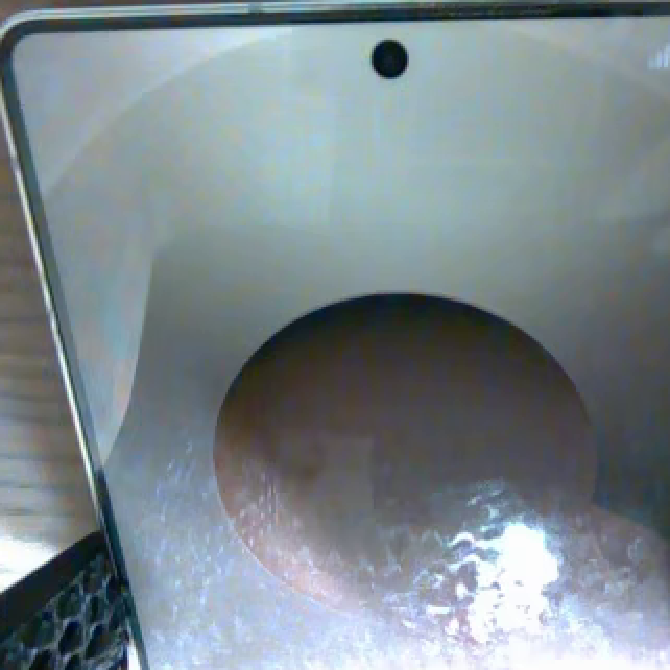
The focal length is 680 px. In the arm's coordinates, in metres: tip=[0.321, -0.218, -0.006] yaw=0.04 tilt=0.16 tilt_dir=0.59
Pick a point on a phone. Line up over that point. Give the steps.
Phone: at (401, 211)
Where the gripper would land: (408, 575)
Error right in the picture: about -0.001 m
Error up in the picture: about 0.052 m
Picture right, in the arm's axes = (cos(yaw), sin(yaw)) = (cos(0.04), sin(0.04)) = (0.999, 0.040)
Picture up, in the arm's axes = (-sin(yaw), cos(yaw)) = (-0.040, 0.999)
Move = error right * picture right + error up * picture up = -0.001 * (0.999, 0.040) + 0.052 * (-0.040, 0.999) = (-0.003, 0.052) m
Goal = tip + move = (0.321, -0.218) + (-0.003, 0.052) = (0.318, -0.166) m
Length of the move = sqrt((-0.003)^2 + 0.052^2) = 0.052 m
Already lined up (within 0.02 m)? 0.052 >= 0.02, so no
